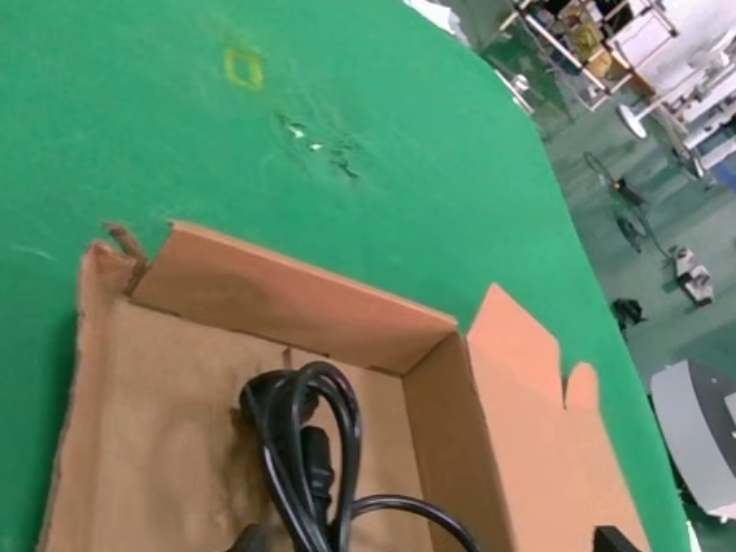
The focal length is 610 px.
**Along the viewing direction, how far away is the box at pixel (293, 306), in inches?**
The camera is 12.2 inches from the box at pixel (293, 306).

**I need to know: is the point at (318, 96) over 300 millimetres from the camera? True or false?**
True.

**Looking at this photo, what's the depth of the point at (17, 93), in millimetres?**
I'd say 316 millimetres.

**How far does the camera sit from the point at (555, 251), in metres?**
It's roughly 0.636 metres from the lens.

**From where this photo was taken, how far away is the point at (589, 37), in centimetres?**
Looks like 423.6 centimetres.

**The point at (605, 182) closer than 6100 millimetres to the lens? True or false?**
True.

